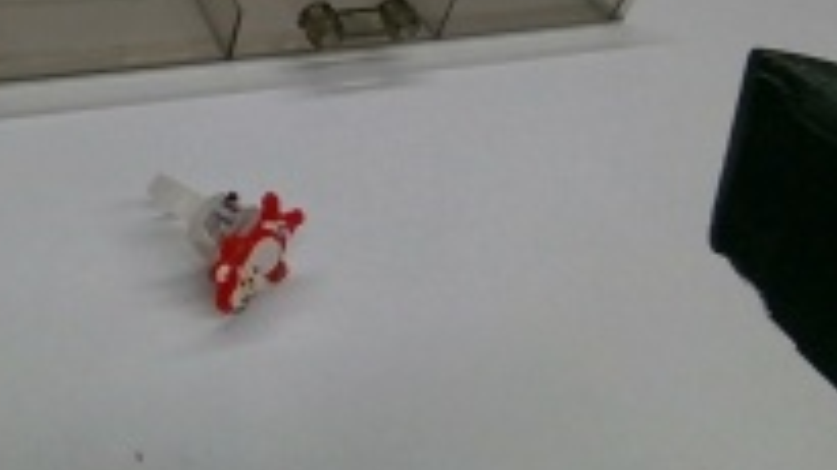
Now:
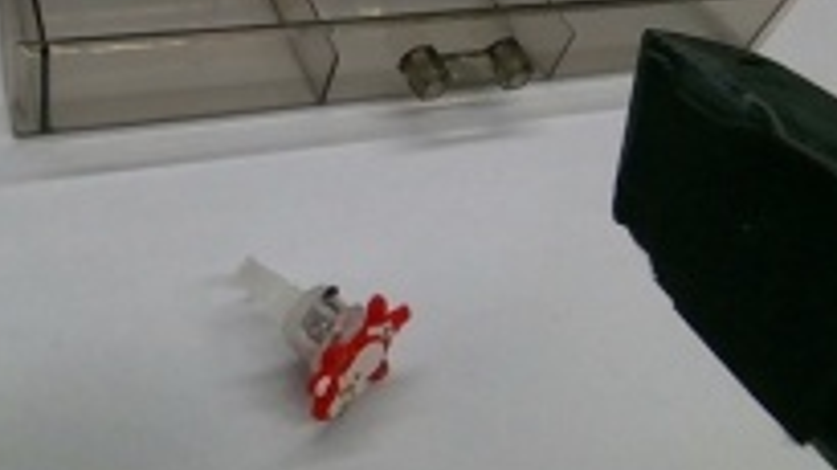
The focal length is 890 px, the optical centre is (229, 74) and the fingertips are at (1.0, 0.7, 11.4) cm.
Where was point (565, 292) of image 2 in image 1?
[448, 210]
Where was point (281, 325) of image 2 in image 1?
[187, 231]
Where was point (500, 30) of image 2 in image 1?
out of view
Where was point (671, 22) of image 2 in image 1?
out of view
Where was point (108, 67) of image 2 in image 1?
[30, 20]
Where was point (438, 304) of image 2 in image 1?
[333, 221]
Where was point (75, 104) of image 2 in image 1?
out of view
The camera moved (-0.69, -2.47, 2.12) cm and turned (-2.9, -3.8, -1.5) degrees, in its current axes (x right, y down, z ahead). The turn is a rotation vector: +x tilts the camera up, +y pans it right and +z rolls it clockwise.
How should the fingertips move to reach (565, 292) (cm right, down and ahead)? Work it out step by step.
Match in image 1: (448, 210)
Lens distortion: small
Without the rotation = (448, 210) rotated by (2.9, 3.8, 1.5) degrees = (507, 173)
Disparity in y = 173 - 292 = -119 px
Pixels from centre = 173 - 74 = 99 px
Depth = (focal length * move down - pixels from centre * move ahead) / disparity = (890 * (-2.47) - 99 * 2.12) / (-119) = (-2198.3 - 209.88) / (-119) = -2408.18 / (-119) = 20.2 cm
Right of the camera = (x - centre x) * depth / focal length = (565 - 229) * 20.2 / 890 = 7.6 cm
Down from the camera = (y - centre y) * depth / focal length = (292 - 74) * 20.2 / 890 = 4.9 cm
Offset = (right, down, depth) - fingertips = (7.6, 4.9, 20.2) - (1.0, 0.7, 11.4) = (6.6, 4.2, 8.8) cm
Between the fingers? no
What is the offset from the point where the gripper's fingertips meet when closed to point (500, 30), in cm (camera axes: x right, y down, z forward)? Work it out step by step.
Match in image 1: out of view, so can't triangulate
Estimated depth ≈ 22.9 cm
Right of the camera = (x - centre x) * depth / focal length = (500 - 229) * 22.9 / 890 = 7.0 cm
Down from the camera = (y - centre y) * depth / focal length = (30 - 74) * 22.9 / 890 = -1.1 cm
Offset = (right, down, depth) - fingertips = (7.0, -1.1, 22.9) - (1.0, 0.7, 11.4) = (6.0, -1.8, 11.5) cm
Between the fingers? no
